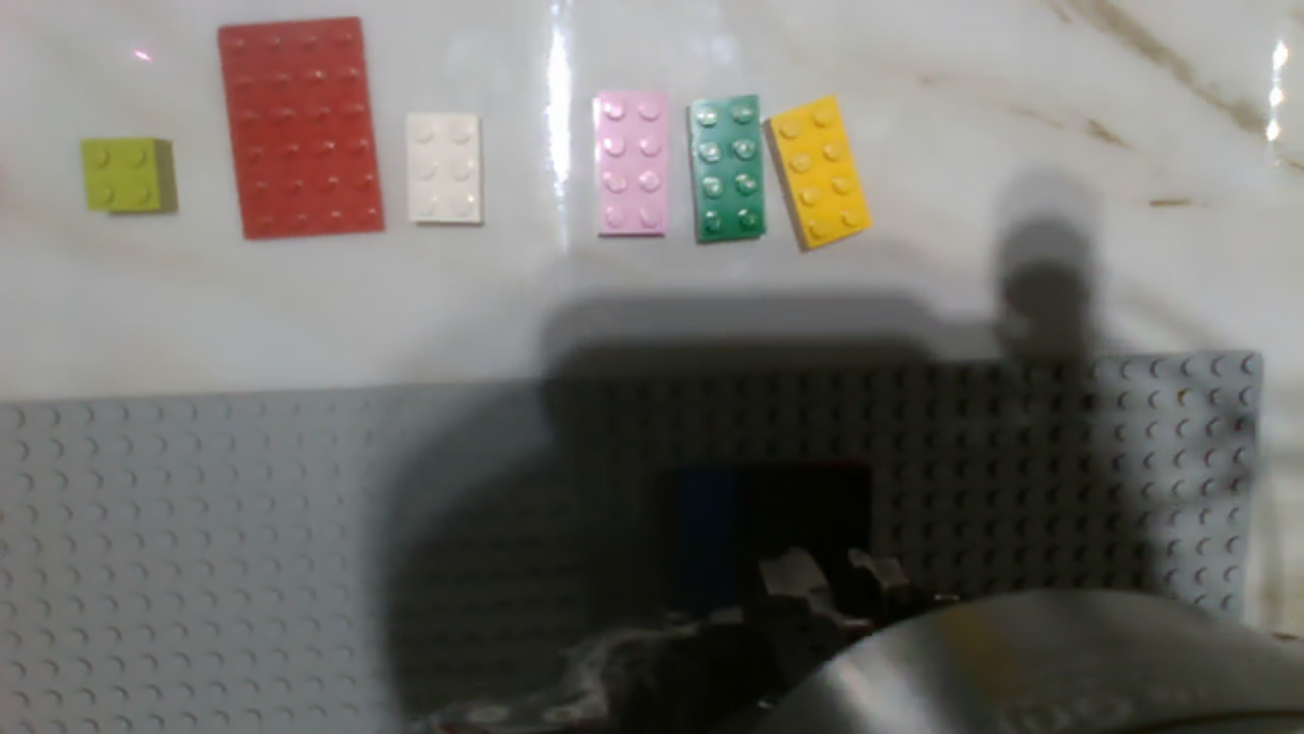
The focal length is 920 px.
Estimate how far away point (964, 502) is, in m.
0.24
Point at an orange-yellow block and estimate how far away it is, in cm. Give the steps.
Position in the image: (807, 133)
Opposite edges: (799, 107), (837, 238)
Apparent span = √((837 − 799)² + (238 − 107)²) = 136 px
Real span ≈ 3.2 cm
Distance = focal length × real span ÷ apparent span = 920 × 3.2 ÷ 136 = 21.6 cm
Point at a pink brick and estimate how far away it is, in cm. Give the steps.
Position in the image: (632, 111)
Opposite edges: (631, 92), (631, 235)
Apparent span = 235 − 92 = 143 px
Real span ≈ 3.2 cm
Distance = focal length × real span ÷ apparent span = 920 × 3.2 ÷ 143 = 20.6 cm
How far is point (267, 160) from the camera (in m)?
0.21
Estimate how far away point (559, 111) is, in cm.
21.8
